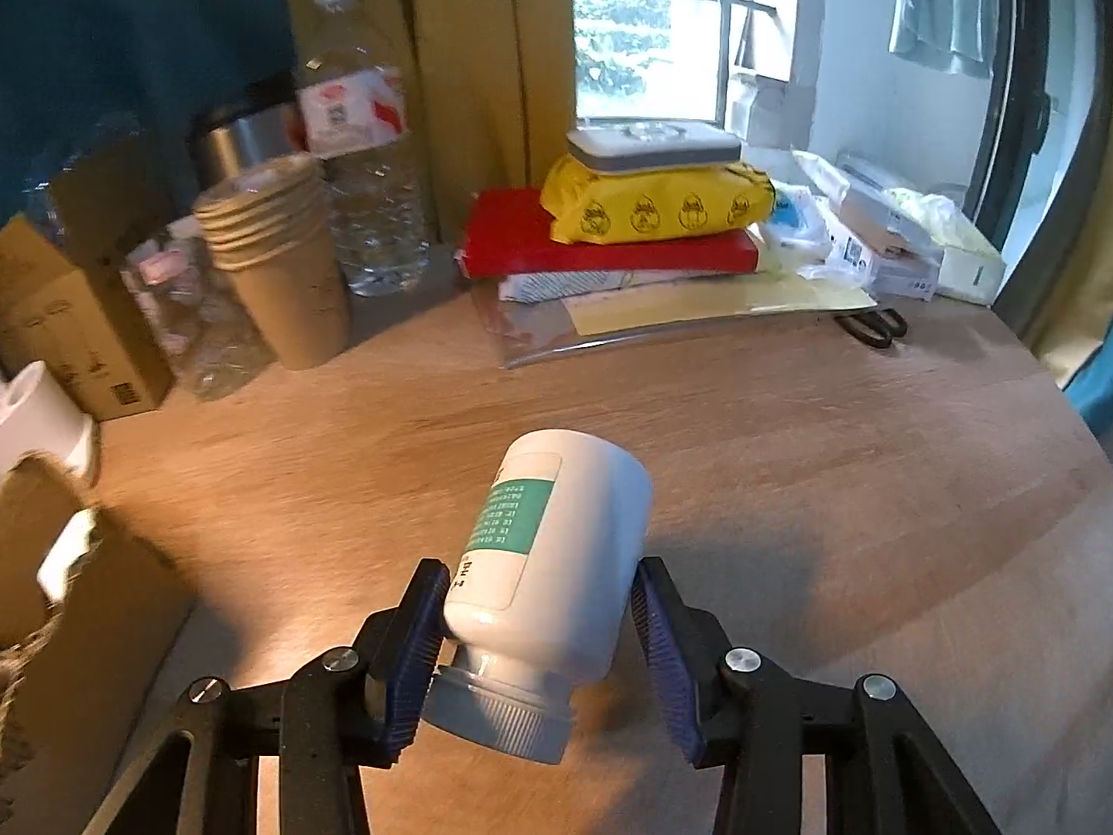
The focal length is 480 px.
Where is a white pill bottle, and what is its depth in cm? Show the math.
Pixel: (551, 557)
Edge pixels: (457, 568), (624, 616)
Apparent span = √((624 − 457)² + (616 − 568)²) = 174 px
True span ≈ 3.9 cm
Distance from the camera = focal length × true span / apparent span = 480 × 3.9 / 174 = 10.8 cm
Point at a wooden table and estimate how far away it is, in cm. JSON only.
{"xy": [818, 495], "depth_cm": 17.9}
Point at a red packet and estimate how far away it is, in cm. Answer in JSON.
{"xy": [609, 251], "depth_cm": 25.7}
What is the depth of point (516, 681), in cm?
8.7
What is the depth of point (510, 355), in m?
0.253
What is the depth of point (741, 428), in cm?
20.7
